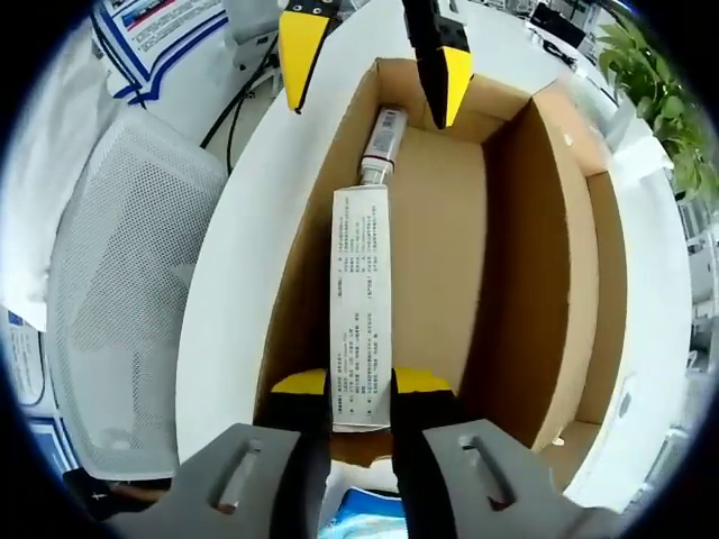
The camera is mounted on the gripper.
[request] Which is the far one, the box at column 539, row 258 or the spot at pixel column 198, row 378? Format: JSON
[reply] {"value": "spot at pixel column 198, row 378"}
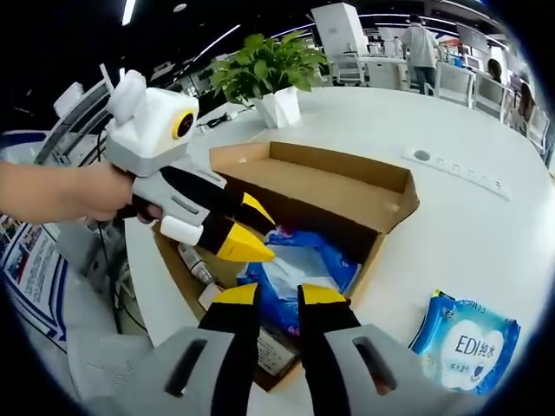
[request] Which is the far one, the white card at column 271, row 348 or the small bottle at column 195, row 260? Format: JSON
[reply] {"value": "small bottle"}
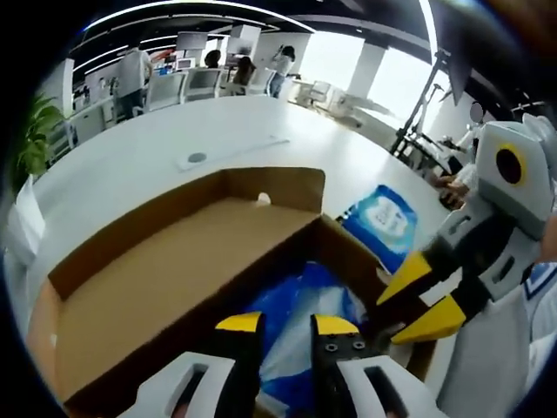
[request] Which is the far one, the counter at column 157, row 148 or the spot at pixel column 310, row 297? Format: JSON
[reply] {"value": "counter at column 157, row 148"}
